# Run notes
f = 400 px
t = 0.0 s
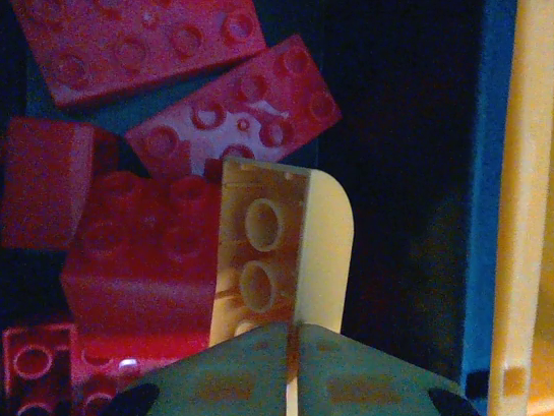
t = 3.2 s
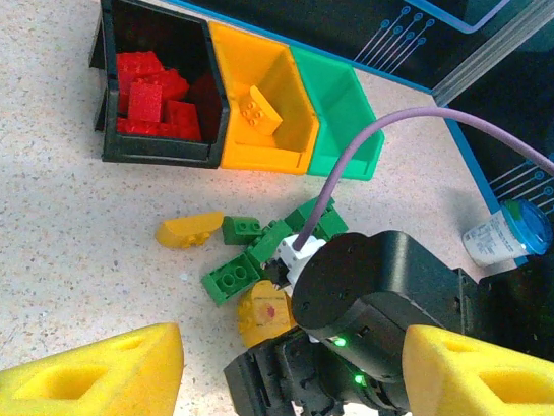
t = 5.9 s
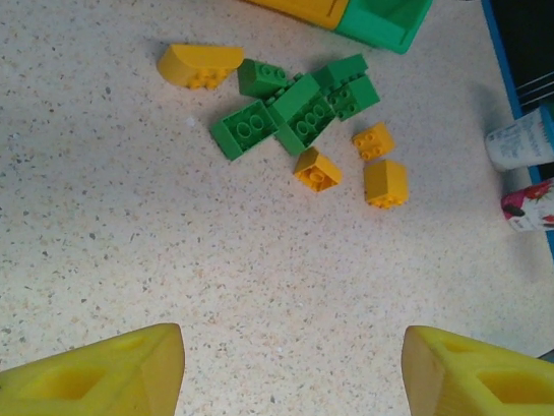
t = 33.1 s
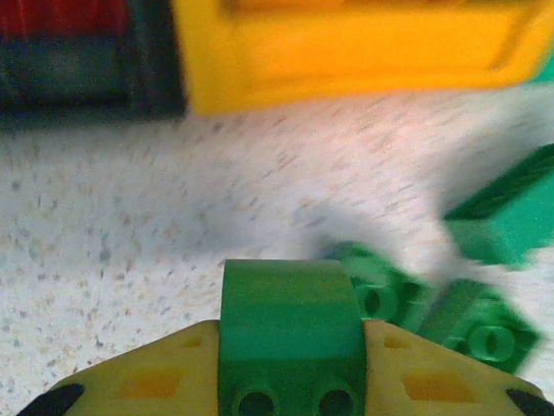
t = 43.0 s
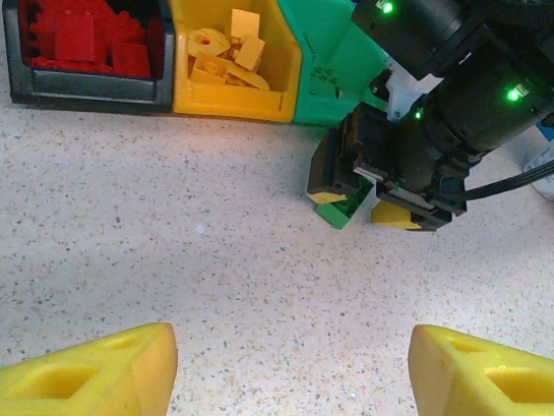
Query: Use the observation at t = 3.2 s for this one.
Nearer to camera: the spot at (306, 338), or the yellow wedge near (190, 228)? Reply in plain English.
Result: The closer one is the spot at (306, 338).
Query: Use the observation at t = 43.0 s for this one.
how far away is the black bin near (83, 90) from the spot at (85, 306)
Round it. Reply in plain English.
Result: Close to 0.17 m.
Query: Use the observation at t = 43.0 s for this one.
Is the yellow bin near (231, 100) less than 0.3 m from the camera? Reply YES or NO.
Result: NO
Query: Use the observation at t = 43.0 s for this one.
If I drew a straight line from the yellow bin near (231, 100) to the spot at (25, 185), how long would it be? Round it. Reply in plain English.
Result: Close to 0.18 m.
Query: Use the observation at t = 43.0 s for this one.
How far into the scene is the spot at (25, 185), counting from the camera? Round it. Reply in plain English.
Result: I'd estimate 0.30 m.
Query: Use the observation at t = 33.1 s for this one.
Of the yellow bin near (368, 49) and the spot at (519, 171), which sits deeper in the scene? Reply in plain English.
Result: The more distant is the spot at (519, 171).
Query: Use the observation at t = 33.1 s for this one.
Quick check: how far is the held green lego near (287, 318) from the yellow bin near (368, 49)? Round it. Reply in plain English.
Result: Estimated: 0.08 m.
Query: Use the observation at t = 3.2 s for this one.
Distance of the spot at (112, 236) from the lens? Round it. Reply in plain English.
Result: It's 0.37 m away.
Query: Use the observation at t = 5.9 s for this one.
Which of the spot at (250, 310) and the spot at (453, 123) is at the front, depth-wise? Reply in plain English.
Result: the spot at (250, 310)
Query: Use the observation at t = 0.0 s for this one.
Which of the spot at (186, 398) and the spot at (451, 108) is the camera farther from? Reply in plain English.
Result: That's the spot at (451, 108).
